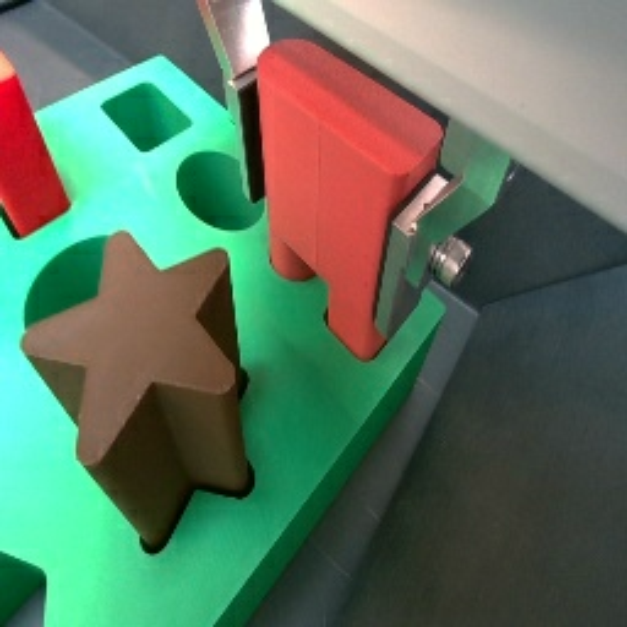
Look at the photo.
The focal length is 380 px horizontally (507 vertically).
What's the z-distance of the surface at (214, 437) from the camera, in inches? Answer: 4.1in.
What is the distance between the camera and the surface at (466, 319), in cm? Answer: 23.3cm.
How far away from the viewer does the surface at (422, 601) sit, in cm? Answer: 13.3cm.
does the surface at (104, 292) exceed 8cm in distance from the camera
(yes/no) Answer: Yes.
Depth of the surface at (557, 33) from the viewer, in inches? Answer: 2.3in.
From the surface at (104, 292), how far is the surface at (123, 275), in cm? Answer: 0.7cm.
